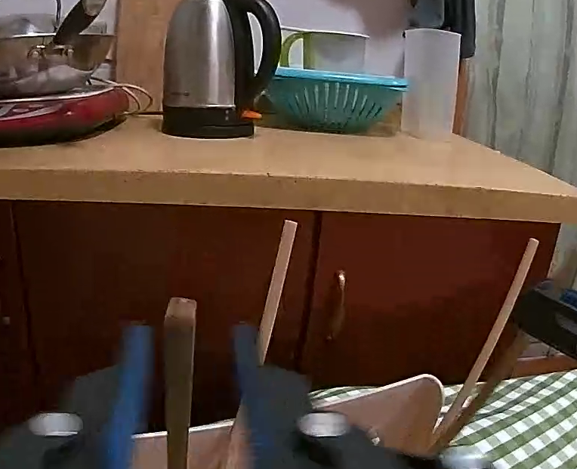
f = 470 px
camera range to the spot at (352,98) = 77 centimeters
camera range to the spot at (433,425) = 25 centimeters
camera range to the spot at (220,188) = 50 centimeters
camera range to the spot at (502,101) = 138 centimeters
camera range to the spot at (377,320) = 60 centimeters
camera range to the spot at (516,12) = 128 centimeters
